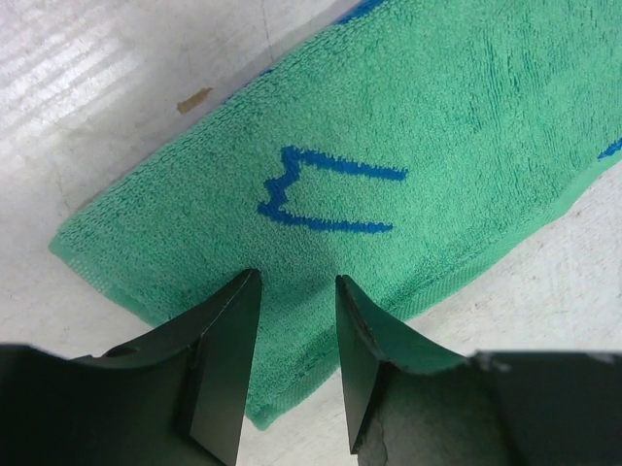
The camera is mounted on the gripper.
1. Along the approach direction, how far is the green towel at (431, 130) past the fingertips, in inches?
1.6in or so.
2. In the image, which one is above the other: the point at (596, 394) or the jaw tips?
The jaw tips appear above the point at (596, 394) in the image.
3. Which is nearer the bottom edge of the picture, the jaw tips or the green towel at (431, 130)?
The jaw tips are closer to the bottom edge than the green towel at (431, 130).
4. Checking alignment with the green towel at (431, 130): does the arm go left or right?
Right for the green towel at (431, 130).
